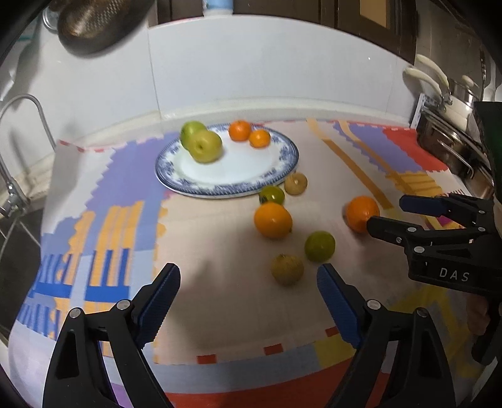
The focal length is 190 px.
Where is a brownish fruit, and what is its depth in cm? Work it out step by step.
Location: (287, 269)
Edge pixels: (284, 286), (289, 254)
Size in pixels = √((289 - 284)² + (286 - 254)²) = 32 px
Physical size ≈ 2.6 cm
Depth = focal length · physical size / size in pixels = 190 · 2.6 / 32 = 15.4 cm
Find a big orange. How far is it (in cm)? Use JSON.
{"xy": [362, 212], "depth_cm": 17.0}
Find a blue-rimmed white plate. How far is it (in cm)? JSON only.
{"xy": [282, 175], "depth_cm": 23.3}
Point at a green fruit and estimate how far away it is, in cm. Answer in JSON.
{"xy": [319, 246], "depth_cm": 15.5}
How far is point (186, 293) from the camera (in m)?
0.148
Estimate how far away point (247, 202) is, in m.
0.221
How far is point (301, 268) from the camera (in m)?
0.147
